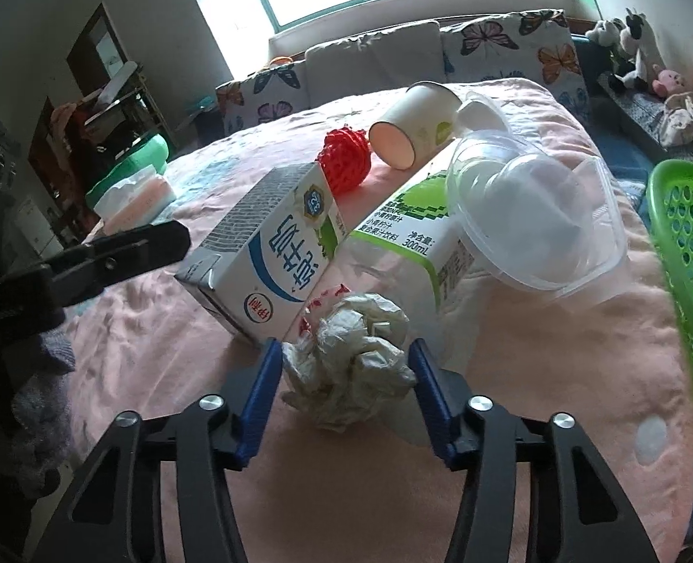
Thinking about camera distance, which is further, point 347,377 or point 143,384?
point 143,384

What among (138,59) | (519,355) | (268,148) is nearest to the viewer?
(519,355)

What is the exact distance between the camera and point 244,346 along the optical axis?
182 mm

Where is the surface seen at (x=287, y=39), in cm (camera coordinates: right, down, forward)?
(-41.0, -167.3, 154.2)

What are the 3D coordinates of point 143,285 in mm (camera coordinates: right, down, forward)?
(-236, 8, 288)

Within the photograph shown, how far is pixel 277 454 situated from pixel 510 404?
112 mm

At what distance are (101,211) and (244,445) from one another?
57.9 cm

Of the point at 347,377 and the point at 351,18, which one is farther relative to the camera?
the point at 351,18

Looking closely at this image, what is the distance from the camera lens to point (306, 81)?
1071 millimetres

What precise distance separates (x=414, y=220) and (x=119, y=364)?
10.92 inches

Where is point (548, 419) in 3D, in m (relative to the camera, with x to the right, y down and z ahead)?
(0.087, 0.061, 0.097)

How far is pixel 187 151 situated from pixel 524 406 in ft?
6.601

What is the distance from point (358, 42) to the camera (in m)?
0.905

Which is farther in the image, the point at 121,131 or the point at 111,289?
the point at 121,131

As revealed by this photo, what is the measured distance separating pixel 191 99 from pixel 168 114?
0.274 m

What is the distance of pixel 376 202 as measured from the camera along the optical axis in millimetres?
241

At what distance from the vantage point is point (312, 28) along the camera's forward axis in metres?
1.447

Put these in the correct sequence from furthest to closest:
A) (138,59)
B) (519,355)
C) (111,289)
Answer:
(138,59), (111,289), (519,355)

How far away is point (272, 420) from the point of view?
0.464 ft

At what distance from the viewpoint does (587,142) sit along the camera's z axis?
0.208 meters

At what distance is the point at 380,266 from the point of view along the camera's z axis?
139 mm

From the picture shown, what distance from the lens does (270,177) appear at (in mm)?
185

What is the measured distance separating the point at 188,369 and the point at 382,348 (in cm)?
15.2
